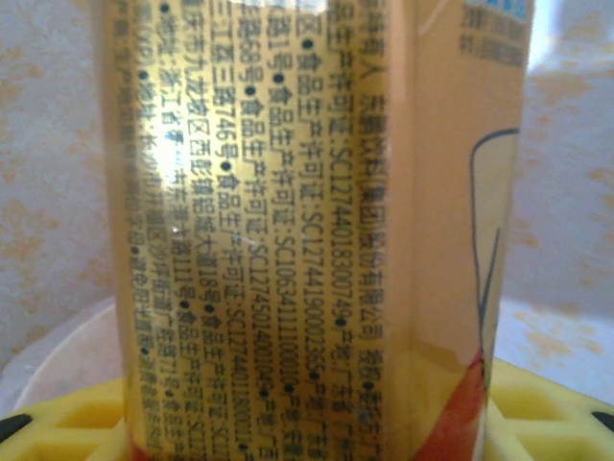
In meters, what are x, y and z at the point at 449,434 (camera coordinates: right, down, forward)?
(0.024, 0.033, 0.061)

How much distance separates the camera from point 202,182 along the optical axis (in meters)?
0.055

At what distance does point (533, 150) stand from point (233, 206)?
0.924 feet

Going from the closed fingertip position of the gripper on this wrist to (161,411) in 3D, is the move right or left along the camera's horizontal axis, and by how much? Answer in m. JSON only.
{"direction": "left", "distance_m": 0.023}

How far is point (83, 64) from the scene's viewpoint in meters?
0.286

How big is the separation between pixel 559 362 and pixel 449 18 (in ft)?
1.099

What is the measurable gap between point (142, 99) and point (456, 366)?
0.064 meters

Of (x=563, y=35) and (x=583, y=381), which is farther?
(x=583, y=381)

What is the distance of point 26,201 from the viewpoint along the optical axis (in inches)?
11.41

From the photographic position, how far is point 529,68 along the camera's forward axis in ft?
0.839

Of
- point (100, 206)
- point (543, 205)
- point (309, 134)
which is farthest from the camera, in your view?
point (100, 206)

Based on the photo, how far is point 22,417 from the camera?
66mm

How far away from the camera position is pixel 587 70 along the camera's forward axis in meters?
0.240

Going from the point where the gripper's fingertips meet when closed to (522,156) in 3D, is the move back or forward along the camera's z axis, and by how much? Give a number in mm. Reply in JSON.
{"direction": "forward", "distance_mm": 179}

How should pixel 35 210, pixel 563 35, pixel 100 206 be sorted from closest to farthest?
1. pixel 563 35
2. pixel 35 210
3. pixel 100 206

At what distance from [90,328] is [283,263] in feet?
0.904

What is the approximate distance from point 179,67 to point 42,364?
0.263 meters

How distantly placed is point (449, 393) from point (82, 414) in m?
0.066

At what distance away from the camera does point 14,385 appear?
8.96 inches

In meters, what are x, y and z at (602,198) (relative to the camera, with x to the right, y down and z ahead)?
(0.204, -0.022, 0.254)

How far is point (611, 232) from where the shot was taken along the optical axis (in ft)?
0.842

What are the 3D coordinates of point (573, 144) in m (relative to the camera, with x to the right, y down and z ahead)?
(0.185, -0.059, 0.255)

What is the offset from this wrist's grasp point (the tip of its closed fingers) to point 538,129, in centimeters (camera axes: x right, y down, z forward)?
(16.5, -10.7, 16.9)

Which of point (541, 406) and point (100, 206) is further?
point (100, 206)

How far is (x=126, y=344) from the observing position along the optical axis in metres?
0.059

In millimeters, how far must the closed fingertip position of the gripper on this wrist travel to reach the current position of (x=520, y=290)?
269
